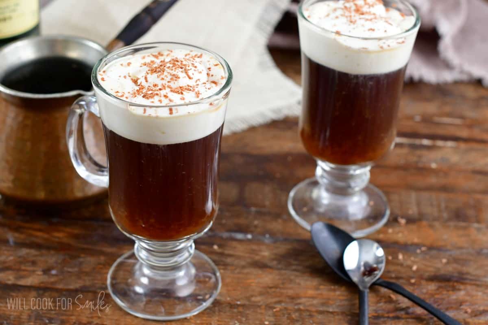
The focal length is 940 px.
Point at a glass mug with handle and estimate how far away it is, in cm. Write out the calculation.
Location: (158, 169)
Opposite edges: (152, 44), (164, 319)
Span in the image = √((164 - 152)² + (319 - 44)²) = 275 px
Physical span ≈ 15.4 cm
Depth = focal length · physical span / span in the image = 940 · 15.4 / 275 = 52.6 cm
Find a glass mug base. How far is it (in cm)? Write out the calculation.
Location: (163, 287)
Opposite edges: (107, 285), (220, 287)
Span in the image = √((220 - 107)² + (287 - 285)²) = 113 px
Physical span ≈ 6.9 cm
Depth = focal length · physical span / span in the image = 940 · 6.9 / 113 = 57.4 cm
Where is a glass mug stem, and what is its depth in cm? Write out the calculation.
Location: (342, 177)
Opposite edges: (315, 175), (369, 179)
Span in the image = √((369 - 315)² + (179 - 175)²) = 54 px
Physical span ≈ 3.7 cm
Depth = focal length · physical span / span in the image = 940 · 3.7 / 54 = 64.4 cm
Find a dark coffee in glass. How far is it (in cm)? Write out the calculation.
Location: (163, 185)
Opposite edges: (109, 184), (216, 186)
Span in the image = √((216 - 109)² + (186 - 184)²) = 107 px
Physical span ≈ 6.0 cm
Depth = focal length · physical span / span in the image = 940 · 6.0 / 107 = 52.7 cm
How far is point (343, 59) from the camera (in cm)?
57.3
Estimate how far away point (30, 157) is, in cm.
59.6
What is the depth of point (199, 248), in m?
0.610
